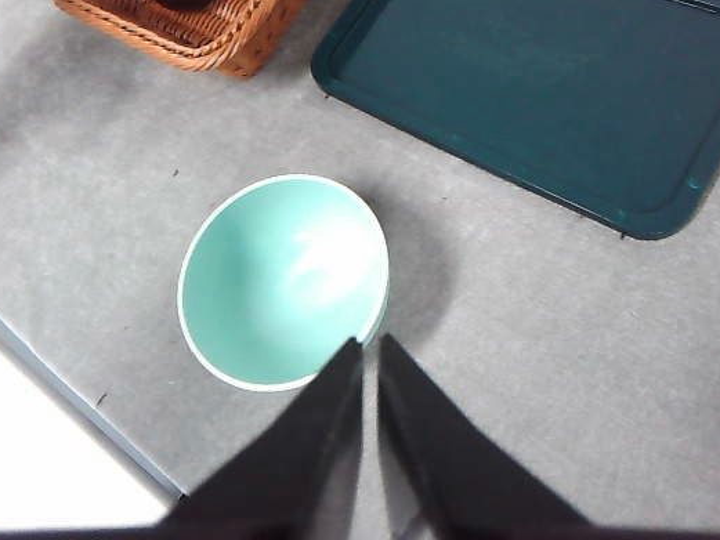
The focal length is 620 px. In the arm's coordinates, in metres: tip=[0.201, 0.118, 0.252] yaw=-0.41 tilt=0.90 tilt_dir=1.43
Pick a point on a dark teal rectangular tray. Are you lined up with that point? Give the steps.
Dark teal rectangular tray: at (600, 84)
Spot straight below the gripper: (504, 466)
Error right in the picture ≈ 0.079 m
Error up in the picture ≈ 0.215 m
Picture right, in the arm's axes = (cos(yaw), sin(yaw)) = (cos(-0.41), sin(-0.41)) = (0.917, -0.399)
Picture up, in the arm's axes = (-sin(yaw), cos(yaw)) = (0.399, 0.917)
Move = error right × picture right + error up × picture up = 0.079 × (0.917, -0.399) + 0.215 × (0.399, 0.917) = (0.158, 0.166) m
Goal = tip + move = (0.201, 0.118) + (0.158, 0.166) = (0.359, 0.284) m
Distance to move = √(0.158² + 0.166²) = 0.229 m
Lined up (within 0.02 m)? 0.229 ≥ 0.02, so no
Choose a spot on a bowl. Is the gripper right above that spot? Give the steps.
Bowl: at (283, 270)
Spot straight below the gripper: (504, 466)
Error right in the picture ≈ -0.125 m
Error up in the picture ≈ 0.116 m
Picture right, in the arm's axes = (cos(yaw), sin(yaw)) = (cos(-0.41), sin(-0.41)) = (0.917, -0.399)
Picture up, in the arm's axes = (-sin(yaw), cos(yaw)) = (0.399, 0.917)
Move = error right × picture right + error up × picture up = -0.125 × (0.917, -0.399) + 0.116 × (0.399, 0.917) = (-0.068, 0.156) m
Goal = tip + move = (0.201, 0.118) + (-0.068, 0.156) = (0.133, 0.274) m
Distance to move = √((-0.068)² + 0.156²) = 0.170 m
Lined up (within 0.02 m)? 0.170 ≥ 0.02, so no
